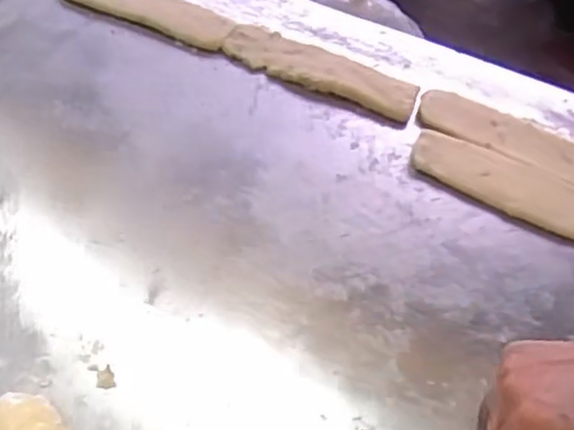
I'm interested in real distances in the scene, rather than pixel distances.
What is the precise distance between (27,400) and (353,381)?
0.232 meters

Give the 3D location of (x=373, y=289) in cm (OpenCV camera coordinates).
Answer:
(6.9, 6.0, 56.8)

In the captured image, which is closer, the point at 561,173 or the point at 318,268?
the point at 318,268

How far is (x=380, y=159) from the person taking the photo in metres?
0.644

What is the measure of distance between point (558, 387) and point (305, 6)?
1.529 ft

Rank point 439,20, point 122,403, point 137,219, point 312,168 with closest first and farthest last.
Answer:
point 122,403 < point 137,219 < point 312,168 < point 439,20

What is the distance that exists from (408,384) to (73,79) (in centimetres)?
41.1

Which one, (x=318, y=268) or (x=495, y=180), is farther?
(x=495, y=180)

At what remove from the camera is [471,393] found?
52.7cm

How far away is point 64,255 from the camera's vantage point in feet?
1.758

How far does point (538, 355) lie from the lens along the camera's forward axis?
479 millimetres

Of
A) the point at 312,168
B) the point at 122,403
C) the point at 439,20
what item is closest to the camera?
the point at 122,403

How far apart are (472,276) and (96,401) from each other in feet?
1.042

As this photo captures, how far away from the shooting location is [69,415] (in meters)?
0.467

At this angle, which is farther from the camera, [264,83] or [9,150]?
[264,83]

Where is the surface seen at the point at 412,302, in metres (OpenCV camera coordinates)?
(0.099, 0.070, 0.565)

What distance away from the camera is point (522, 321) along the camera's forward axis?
1.873 feet

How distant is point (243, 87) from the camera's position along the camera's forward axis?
0.661 meters

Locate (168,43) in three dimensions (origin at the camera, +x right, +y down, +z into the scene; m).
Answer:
(-0.120, -0.175, 0.680)

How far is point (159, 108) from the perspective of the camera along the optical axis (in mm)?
631

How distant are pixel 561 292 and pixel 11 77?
529 millimetres

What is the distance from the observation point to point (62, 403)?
0.472 meters
